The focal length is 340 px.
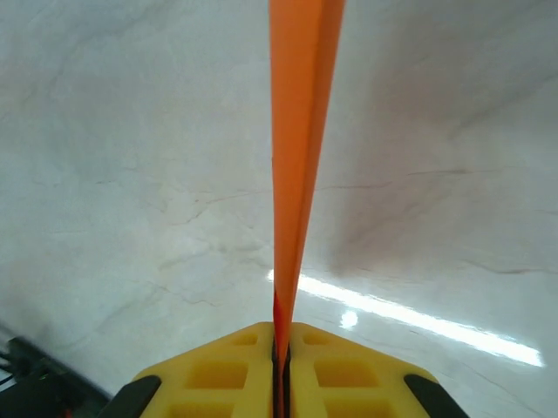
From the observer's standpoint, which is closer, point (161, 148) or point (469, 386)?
point (469, 386)

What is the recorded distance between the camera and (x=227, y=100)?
22.3cm

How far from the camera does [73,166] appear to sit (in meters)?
0.321

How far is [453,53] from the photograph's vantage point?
157 millimetres

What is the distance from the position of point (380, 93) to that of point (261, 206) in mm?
99

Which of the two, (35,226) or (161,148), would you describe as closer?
(161,148)

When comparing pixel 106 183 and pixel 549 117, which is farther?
pixel 106 183

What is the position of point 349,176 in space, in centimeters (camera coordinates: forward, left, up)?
(19.3, -4.2, 1.9)

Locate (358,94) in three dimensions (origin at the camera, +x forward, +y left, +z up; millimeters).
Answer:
(182, -45, 62)

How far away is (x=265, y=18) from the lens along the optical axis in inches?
7.85

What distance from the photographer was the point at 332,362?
0.069 m

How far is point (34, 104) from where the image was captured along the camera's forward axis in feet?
1.098

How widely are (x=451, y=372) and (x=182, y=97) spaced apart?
24.0 centimetres

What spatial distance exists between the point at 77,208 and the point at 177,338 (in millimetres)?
161

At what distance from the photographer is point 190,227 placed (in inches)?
10.28

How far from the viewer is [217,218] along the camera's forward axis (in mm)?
246

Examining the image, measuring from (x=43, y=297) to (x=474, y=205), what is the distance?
45.2 centimetres
